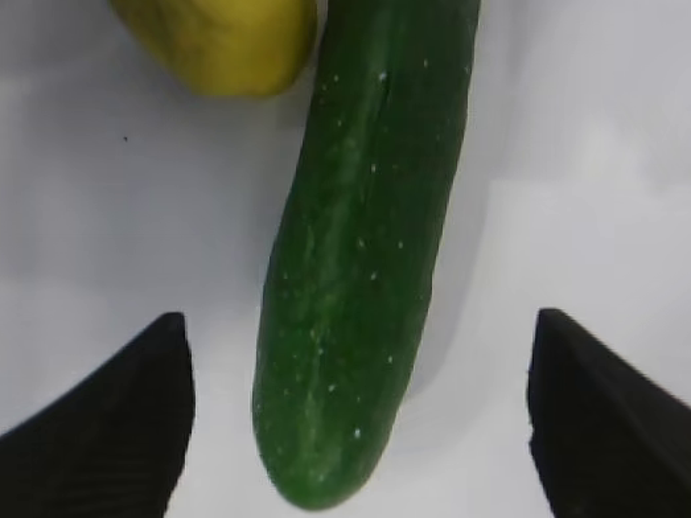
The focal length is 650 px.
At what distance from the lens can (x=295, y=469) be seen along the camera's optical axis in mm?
171

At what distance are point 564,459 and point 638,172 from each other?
0.116 meters

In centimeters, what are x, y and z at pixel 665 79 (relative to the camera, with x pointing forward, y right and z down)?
(18.6, 9.4, -5.2)

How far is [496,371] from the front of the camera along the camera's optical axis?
20.3cm

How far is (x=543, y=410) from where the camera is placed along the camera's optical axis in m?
0.112

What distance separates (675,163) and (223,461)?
0.169m

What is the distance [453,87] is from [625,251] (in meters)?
0.076

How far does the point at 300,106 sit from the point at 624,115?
9.8 centimetres

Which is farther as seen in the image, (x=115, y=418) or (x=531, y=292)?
(x=531, y=292)

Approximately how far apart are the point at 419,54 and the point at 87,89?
0.115 metres

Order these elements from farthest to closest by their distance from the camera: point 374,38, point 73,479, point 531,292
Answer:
point 531,292 → point 374,38 → point 73,479

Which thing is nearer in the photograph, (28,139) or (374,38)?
(374,38)

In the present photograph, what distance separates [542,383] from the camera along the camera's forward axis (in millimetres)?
112

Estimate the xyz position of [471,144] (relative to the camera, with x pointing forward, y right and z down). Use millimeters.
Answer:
(196, 38, -35)

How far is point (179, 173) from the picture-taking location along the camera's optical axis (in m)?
0.211

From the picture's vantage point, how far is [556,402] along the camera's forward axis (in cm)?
10.6

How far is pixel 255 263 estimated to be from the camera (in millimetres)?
210

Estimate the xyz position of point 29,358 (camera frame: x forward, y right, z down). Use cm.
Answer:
(22.5, -10.6, 3.3)

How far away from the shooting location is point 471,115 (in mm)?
195

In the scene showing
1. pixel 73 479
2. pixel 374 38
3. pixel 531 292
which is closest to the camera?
pixel 73 479

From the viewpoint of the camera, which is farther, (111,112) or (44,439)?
(111,112)

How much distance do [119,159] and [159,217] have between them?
0.023 meters

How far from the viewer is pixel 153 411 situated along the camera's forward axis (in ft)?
0.336
